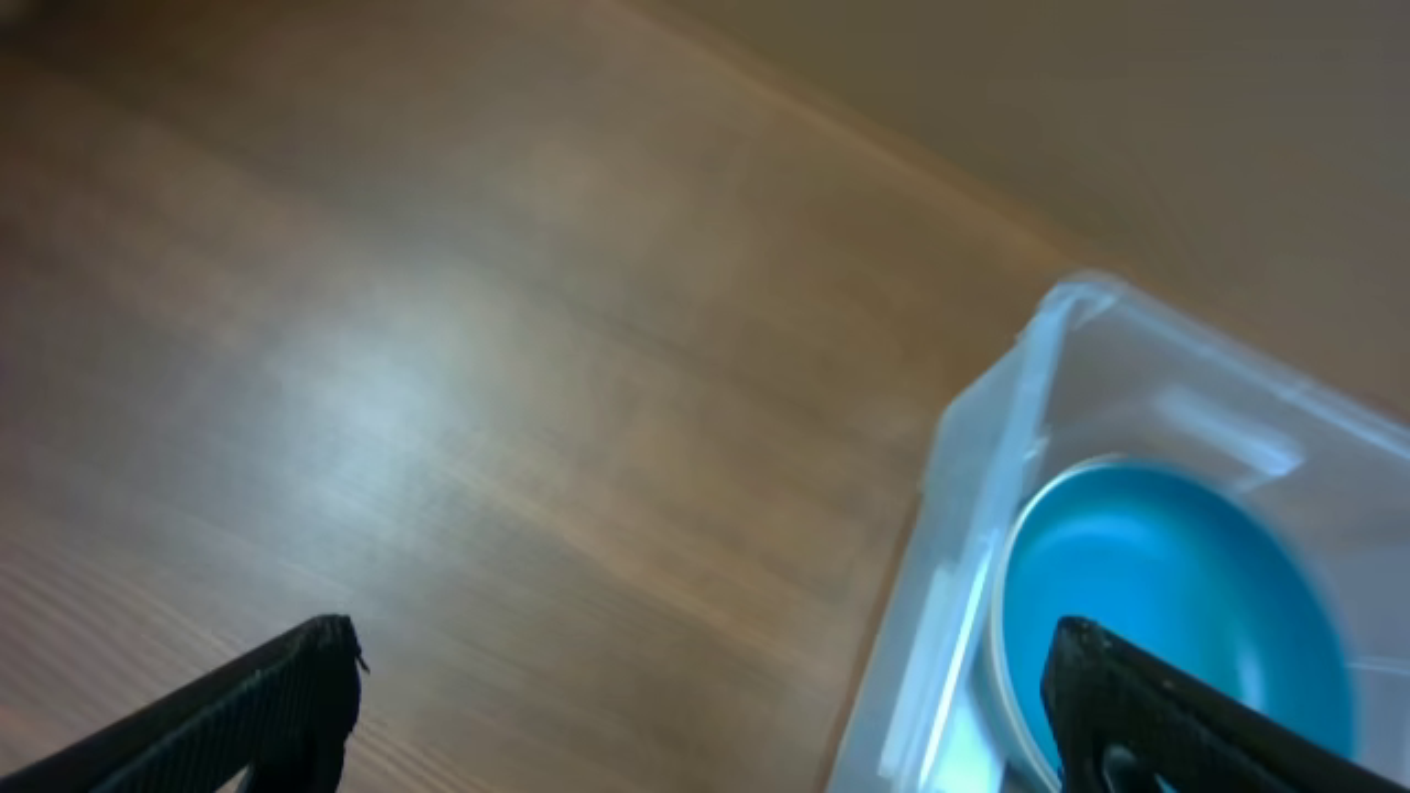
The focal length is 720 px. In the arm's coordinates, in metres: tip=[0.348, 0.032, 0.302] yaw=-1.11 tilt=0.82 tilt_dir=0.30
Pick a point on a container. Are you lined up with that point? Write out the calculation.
Container: at (1118, 382)
Where the gripper would land if lowered straight down: (599, 657)
Offset right in the picture ≈ 0.279 m
Offset up in the picture ≈ 0.150 m
Picture right, in the arm's axes = (cos(yaw), sin(yaw)) = (cos(-1.11), sin(-1.11)) = (0.445, -0.896)
Picture up, in the arm's axes = (-sin(yaw), cos(yaw)) = (0.896, 0.445)
Move = offset right * picture right + offset up * picture up = 0.279 * (0.445, -0.896) + 0.150 * (0.896, 0.445) = (0.259, -0.183) m
Goal = tip + move = (0.348, 0.032) + (0.259, -0.183) = (0.607, -0.151) m
Distance to move = sqrt(0.259^2 + (-0.183)^2) = 0.317 m
Lined up (within 0.02 m)? 0.317 >= 0.02, so no
